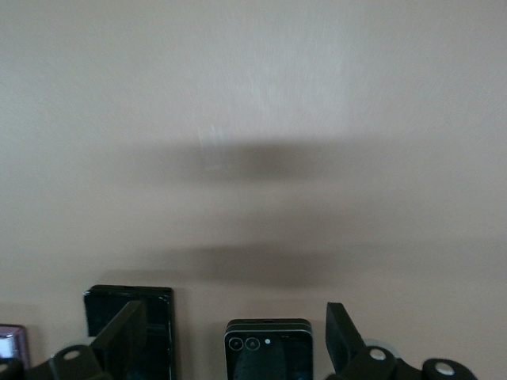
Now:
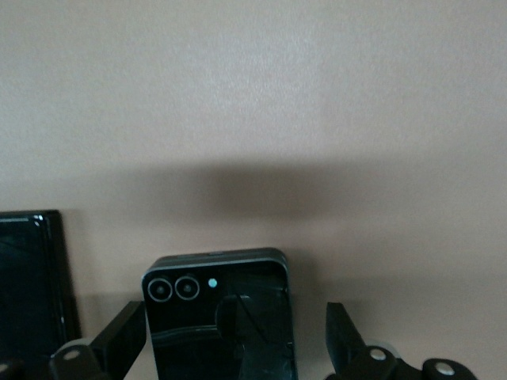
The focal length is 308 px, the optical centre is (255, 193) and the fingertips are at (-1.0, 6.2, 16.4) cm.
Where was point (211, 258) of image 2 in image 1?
[266, 325]
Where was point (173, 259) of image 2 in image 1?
[241, 321]
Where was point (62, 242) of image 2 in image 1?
[172, 307]
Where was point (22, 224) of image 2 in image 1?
[154, 299]
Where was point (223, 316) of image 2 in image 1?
[273, 362]
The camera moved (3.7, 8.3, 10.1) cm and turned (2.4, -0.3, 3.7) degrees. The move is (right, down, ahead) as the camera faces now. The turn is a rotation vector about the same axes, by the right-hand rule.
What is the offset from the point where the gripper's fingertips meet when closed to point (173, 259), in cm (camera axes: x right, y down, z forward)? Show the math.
In image 1: (241, 321)
Lens distortion: small
Corrected for the turn = (241, 321) rotated by (-2.4, 0.3, -3.7) degrees = (251, 337)
Parallax in x = 251 - 173 = 78 px
Pixels from centre = 251 - 255 = -4 px
Depth = (focal length * move right - pixels from centre * move ahead) / parallax = (308 * 3.7 - (-4) * 10.1) / 78 = (1139.6 - (-40.4)) / 78 = 1180 / 78 = 15.1 cm
Right of the camera = (x - centre x) * depth / focal length = (173 - 255) * 15.1 / 308 = -4.0 cm
Down from the camera = (y - centre y) * depth / focal length = (259 - 193) * 15.1 / 308 = 3.2 cm
Offset = (right, down, depth) - fingertips = (-4.0, 3.2, 15.1) - (-1.0, 6.2, 16.4) = (-3.0, -3.0, -1.3) cm
Between the fingers? no
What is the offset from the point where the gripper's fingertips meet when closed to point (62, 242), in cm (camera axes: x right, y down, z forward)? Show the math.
In image 1: (172, 307)
Lens distortion: small
Corrected for the turn = (172, 307) rotated by (-2.4, 0.3, -3.7) degrees = (180, 327)
Parallax in x = 180 - 62 = 118 px
Pixels from centre = 180 - 255 = -75 px
Depth = (focal length * move right - pixels from centre * move ahead) / parallax = (308 * 3.7 - (-75) * 10.1) / 118 = (1139.6 - (-757.5)) / 118 = 1897.1 / 118 = 16.1 cm
Right of the camera = (x - centre x) * depth / focal length = (62 - 255) * 16.1 / 308 = -10.1 cm
Down from the camera = (y - centre y) * depth / focal length = (242 - 193) * 16.1 / 308 = 2.6 cm
Offset = (right, down, depth) - fingertips = (-10.1, 2.6, 16.1) - (-1.0, 6.2, 16.4) = (-9.1, -3.6, -0.3) cm
Between the fingers? no
